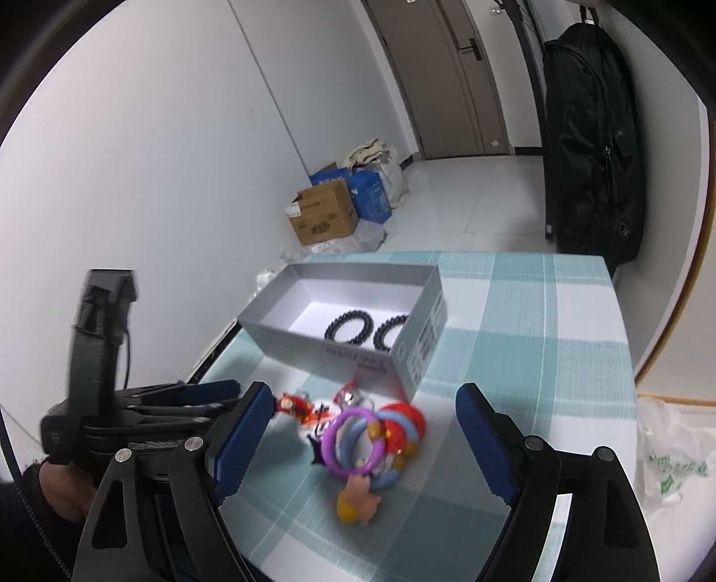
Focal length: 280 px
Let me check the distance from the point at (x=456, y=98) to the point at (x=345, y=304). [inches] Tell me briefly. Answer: Straight line: 93 inches.
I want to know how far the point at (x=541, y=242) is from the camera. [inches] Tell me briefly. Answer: Estimated at 36 inches.
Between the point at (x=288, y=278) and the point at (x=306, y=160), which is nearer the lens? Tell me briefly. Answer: The point at (x=288, y=278) is closest.
